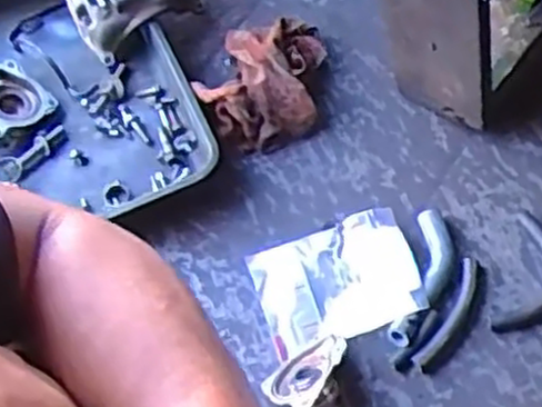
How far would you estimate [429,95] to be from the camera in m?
0.875

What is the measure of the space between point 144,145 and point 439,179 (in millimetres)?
310

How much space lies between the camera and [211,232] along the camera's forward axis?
0.857m

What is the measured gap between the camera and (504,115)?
872 millimetres

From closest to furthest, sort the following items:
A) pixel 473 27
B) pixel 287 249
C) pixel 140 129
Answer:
1. pixel 473 27
2. pixel 287 249
3. pixel 140 129

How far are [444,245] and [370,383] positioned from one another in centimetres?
15.0

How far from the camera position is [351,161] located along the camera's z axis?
879 mm

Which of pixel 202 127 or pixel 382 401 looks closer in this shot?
pixel 382 401

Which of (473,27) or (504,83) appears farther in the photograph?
(504,83)

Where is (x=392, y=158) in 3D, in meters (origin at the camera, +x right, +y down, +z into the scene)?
(0.128, -0.047, 0.882)

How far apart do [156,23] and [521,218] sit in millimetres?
447

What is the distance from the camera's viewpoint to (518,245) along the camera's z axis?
81.3 cm

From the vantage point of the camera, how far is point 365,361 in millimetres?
773

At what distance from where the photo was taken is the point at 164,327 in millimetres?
373

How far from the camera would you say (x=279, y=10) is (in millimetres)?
994

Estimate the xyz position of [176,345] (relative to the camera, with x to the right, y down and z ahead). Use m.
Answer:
(-0.040, 0.060, 0.368)

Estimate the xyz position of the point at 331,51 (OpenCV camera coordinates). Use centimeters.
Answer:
(6.8, -17.1, 94.7)

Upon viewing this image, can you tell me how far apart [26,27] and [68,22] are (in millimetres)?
49

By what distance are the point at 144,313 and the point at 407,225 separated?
1.654 feet

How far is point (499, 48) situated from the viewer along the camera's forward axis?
89.2 cm

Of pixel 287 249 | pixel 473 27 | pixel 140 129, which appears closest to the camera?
pixel 473 27

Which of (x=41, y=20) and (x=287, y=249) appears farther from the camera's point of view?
(x=41, y=20)
